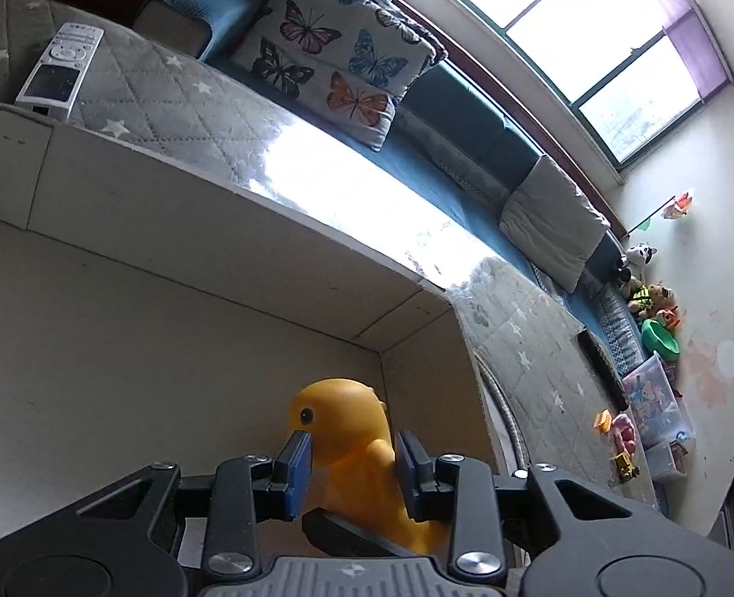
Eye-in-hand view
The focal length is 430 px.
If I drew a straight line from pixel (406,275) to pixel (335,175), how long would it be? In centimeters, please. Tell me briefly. Roughly 20.1 cm.
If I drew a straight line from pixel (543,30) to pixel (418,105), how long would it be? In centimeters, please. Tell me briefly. Roughly 124.2 cm.
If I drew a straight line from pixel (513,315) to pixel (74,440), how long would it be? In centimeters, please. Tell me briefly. Roughly 45.0 cm.
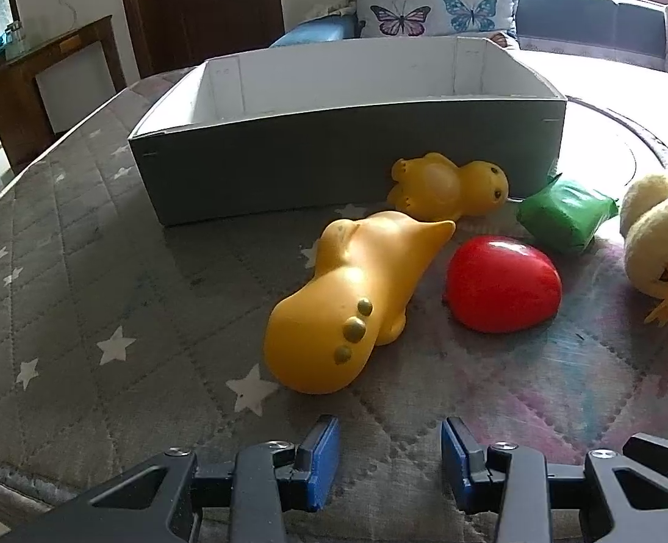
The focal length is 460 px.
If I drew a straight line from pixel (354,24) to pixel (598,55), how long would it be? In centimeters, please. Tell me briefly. Roughly 98.2 cm.
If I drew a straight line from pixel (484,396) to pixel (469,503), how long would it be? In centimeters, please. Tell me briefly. Roughly 8.2 cm.
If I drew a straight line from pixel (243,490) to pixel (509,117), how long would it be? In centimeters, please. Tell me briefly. Roughly 23.2 cm.
